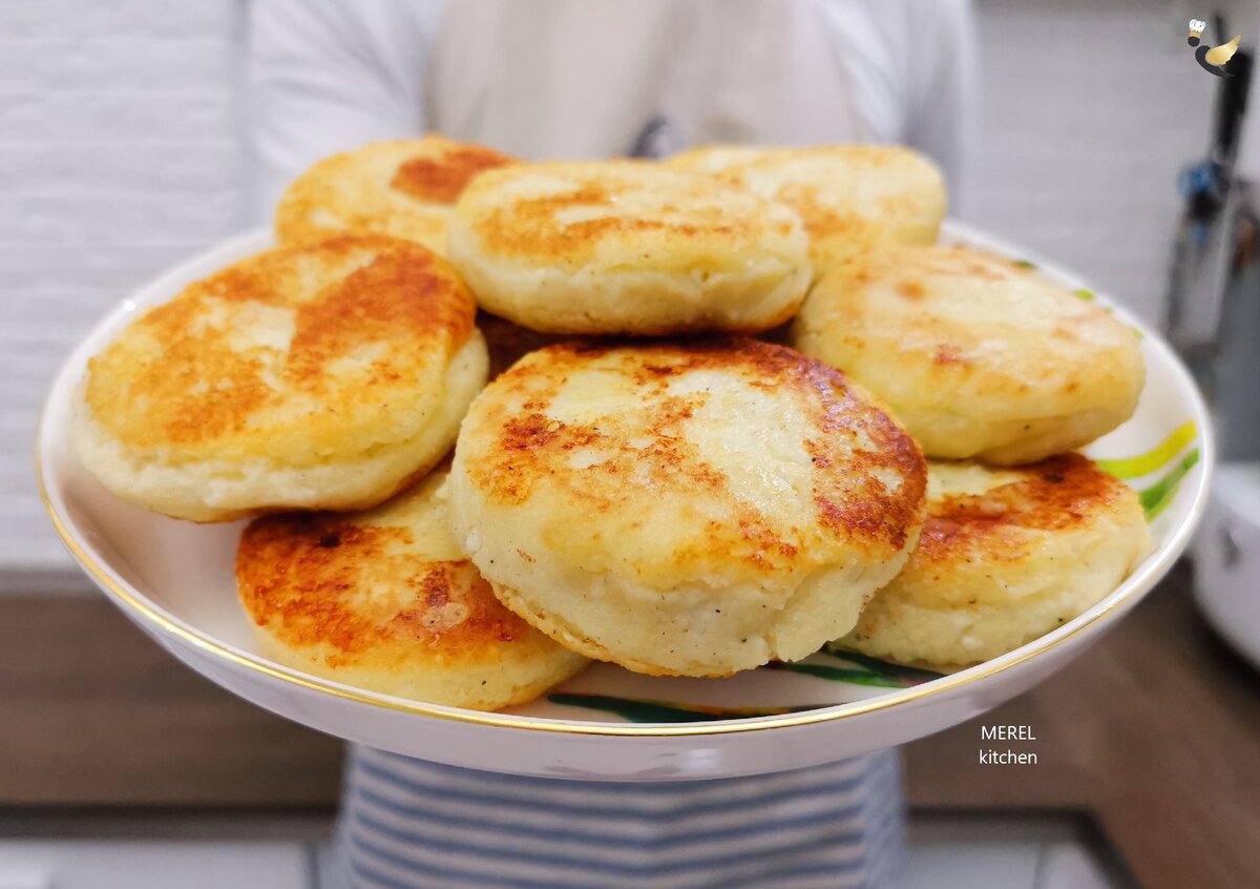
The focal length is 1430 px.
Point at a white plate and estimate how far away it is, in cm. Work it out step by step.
Pixel: (610, 700)
Edges: (107, 594), (1121, 612)
Size in pixels = √((1121 - 107)² + (612 - 594)²) = 1014 px
Actual size ≈ 18.9 cm
Depth = focal length × actual size / size in pixels = 1430 × 18.9 / 1014 = 26.7 cm
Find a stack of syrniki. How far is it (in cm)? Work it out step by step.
Pixel: (629, 425)
Edges: (84, 410), (1113, 425)
Size in pixels = √((1113 - 84)² + (425 - 410)²) = 1029 px
Actual size ≈ 22.0 cm
Depth = focal length × actual size / size in pixels = 1430 × 22.0 / 1029 = 30.6 cm
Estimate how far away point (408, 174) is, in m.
0.406
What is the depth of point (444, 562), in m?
0.299
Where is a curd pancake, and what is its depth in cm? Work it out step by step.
Pixel: (683, 502)
Edges: (448, 487), (921, 517)
Size in pixels = √((921 - 448)² + (517 - 487)²) = 474 px
Actual size ≈ 9.0 cm
Depth = focal length × actual size / size in pixels = 1430 × 9.0 / 474 = 27.2 cm
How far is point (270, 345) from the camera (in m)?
0.319
